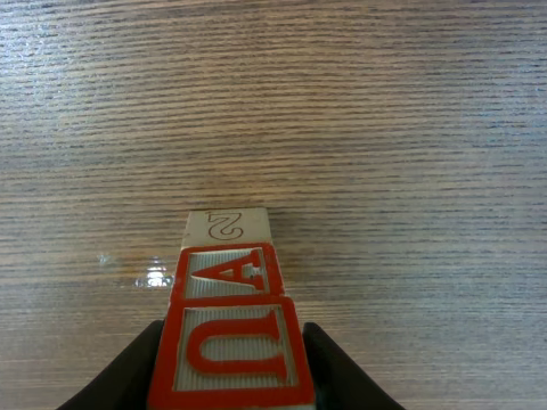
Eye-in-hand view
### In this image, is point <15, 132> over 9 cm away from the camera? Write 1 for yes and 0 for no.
1

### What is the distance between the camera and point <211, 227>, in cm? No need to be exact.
About 13 cm.

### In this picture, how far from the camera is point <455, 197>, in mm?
About 154 mm.

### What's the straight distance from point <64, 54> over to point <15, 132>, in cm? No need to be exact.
About 4 cm.

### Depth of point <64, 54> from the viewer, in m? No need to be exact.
About 0.12 m.

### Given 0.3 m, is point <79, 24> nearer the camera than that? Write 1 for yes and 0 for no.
1

